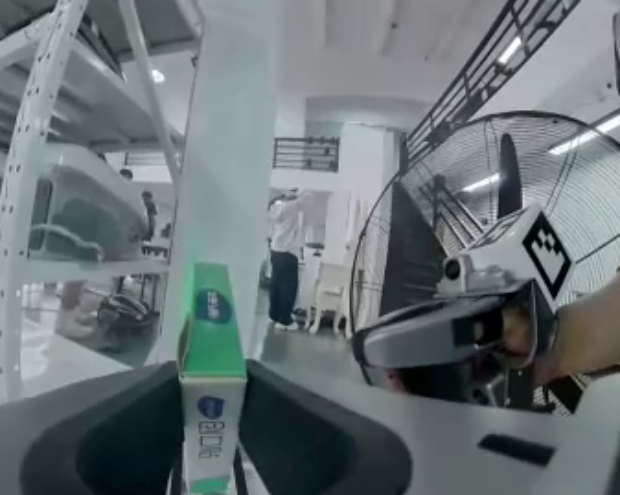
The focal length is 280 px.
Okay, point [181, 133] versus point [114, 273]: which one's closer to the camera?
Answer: point [114, 273]
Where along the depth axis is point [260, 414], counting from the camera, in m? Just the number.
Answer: 0.094
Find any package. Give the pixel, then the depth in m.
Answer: [212, 374], 0.090 m
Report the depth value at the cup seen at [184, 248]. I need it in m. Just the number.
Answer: Cup not found
